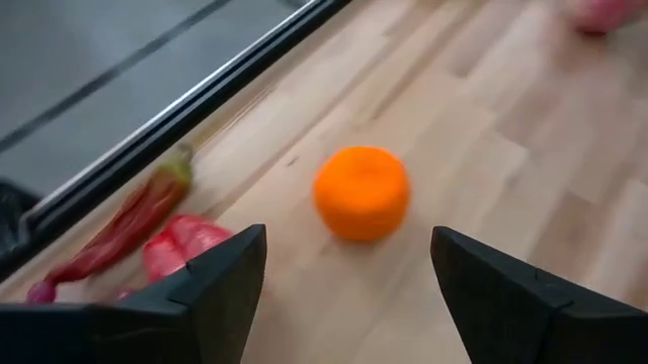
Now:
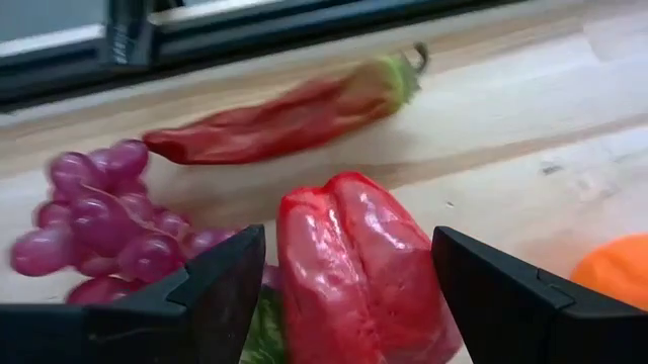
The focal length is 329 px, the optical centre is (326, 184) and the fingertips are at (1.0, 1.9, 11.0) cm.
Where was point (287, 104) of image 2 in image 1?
[121, 216]
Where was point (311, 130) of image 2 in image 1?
[143, 220]
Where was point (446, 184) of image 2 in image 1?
[244, 200]
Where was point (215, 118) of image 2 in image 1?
[87, 245]
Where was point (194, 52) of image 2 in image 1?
[58, 218]
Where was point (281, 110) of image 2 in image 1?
[122, 219]
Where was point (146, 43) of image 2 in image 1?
[24, 231]
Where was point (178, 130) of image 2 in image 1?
[67, 263]
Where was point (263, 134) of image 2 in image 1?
[117, 238]
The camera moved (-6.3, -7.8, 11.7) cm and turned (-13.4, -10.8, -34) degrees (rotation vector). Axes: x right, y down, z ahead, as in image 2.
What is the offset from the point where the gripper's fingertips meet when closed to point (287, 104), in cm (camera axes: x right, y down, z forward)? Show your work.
In image 1: (121, 216)
Lens distortion: small
With the camera's turn undone = (121, 216) rotated by (13.4, 10.8, 34) degrees = (227, 46)
Shift in x = 227 - 287 = -60 px
Pixels from centre = 227 - 326 = -99 px
Depth = (focal length * move right - pixels from centre * move ahead) / shift = (329 * (-6.3) - (-99) * 11.7) / (-60) = (-2072.7 - (-1158.3)) / (-60) = -914.4 / (-60) = 15.2 cm
Right of the camera = (x - centre x) * depth / focal length = (287 - 326) * 15.2 / 329 = -1.8 cm
Down from the camera = (y - centre y) * depth / focal length = (104 - 184) * 15.2 / 329 = -3.7 cm
Offset = (right, down, depth) - fingertips = (-1.8, -3.7, 15.2) - (1.0, 1.9, 11.0) = (-2.8, -5.6, 4.2) cm
Would closing now pinch that exact spot? no
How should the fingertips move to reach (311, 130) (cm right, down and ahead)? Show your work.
In image 1: (143, 220)
Lens distortion: small
With the camera's turn undone = (143, 220) rotated by (13.4, 10.8, 34) degrees = (242, 60)
Shift in y = 60 - 130 = -70 px
Pixels from centre = 60 - 184 = -124 px
Depth = (focal length * move down - pixels from centre * move ahead) / shift = (329 * (-7.8) - (-124) * 11.7) / (-70) = (-2566.2 - (-1450.8)) / (-70) = -1115.4 / (-70) = 15.9 cm
Right of the camera = (x - centre x) * depth / focal length = (311 - 326) * 15.9 / 329 = -0.7 cm
Down from the camera = (y - centre y) * depth / focal length = (130 - 184) * 15.9 / 329 = -2.6 cm
Offset = (right, down, depth) - fingertips = (-0.7, -2.6, 15.9) - (1.0, 1.9, 11.0) = (-1.7, -4.5, 4.9) cm
Would closing now pinch that exact spot? no
